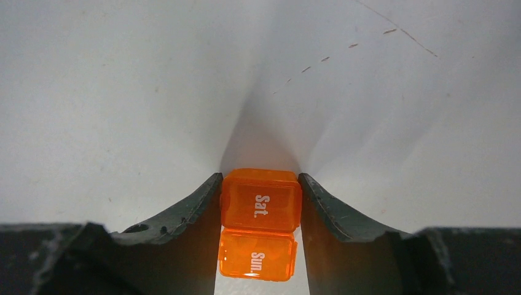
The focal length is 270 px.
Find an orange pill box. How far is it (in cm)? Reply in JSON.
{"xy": [257, 253], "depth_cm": 13.5}
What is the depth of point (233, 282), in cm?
16.8
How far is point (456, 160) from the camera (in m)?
0.149
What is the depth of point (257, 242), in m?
0.135
